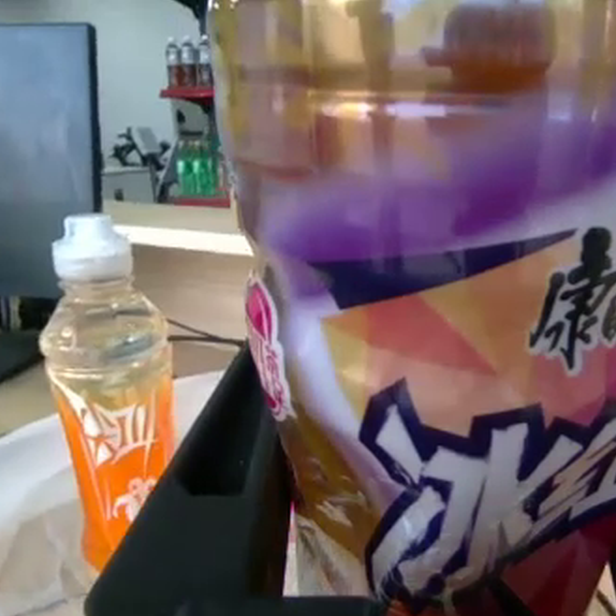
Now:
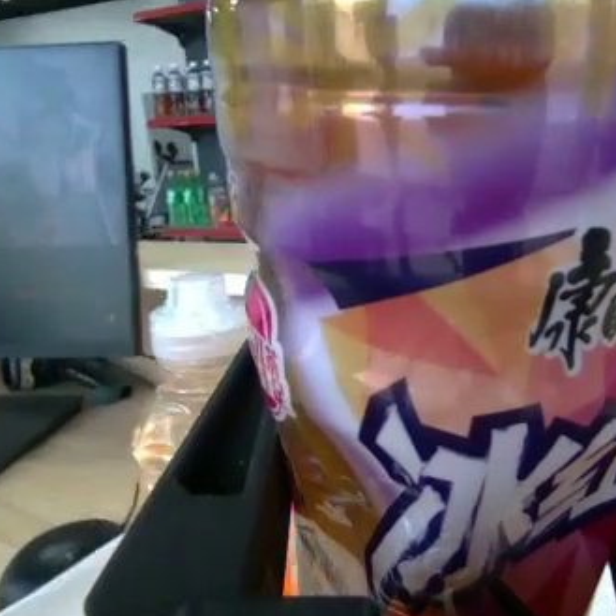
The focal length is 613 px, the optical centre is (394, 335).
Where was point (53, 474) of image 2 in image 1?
[24, 397]
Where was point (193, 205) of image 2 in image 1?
[202, 175]
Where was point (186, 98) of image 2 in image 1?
[197, 70]
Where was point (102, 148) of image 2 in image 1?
[72, 118]
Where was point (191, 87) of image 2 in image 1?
[203, 59]
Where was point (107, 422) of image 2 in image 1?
hidden
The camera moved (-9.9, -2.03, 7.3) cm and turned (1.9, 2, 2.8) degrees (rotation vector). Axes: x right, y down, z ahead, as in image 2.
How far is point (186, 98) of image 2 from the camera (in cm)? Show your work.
In image 1: (197, 70)
Lens distortion: small
Without the rotation = (197, 70) rotated by (-1.9, -2, -2.8) degrees = (164, 101)
Parallax in x = 164 − 186 = -22 px
Pixels from centre = 164 − 394 = -230 px
Depth = (focal length × move right − pixels from centre × move ahead) / parallax = (613 × (-9.9) − (-230) × 7.3) / (-22) = (-6068.7 − (-1679)) / (-22) = -4389.7 / (-22) = 199.5 cm
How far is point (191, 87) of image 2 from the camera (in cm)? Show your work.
In image 1: (203, 59)
Lens distortion: small
Without the rotation = (203, 59) rotated by (-1.9, -2, -2.8) degrees = (169, 90)
Parallax in x = 169 − 191 = -22 px
Pixels from centre = 169 − 394 = -225 px
Depth = (focal length × move right − pixels from centre × move ahead) / parallax = (613 × (-9.9) − (-225) × 7.3) / (-22) = (-6068.7 − (-1642.5)) / (-22) = -4426.2 / (-22) = 201.2 cm
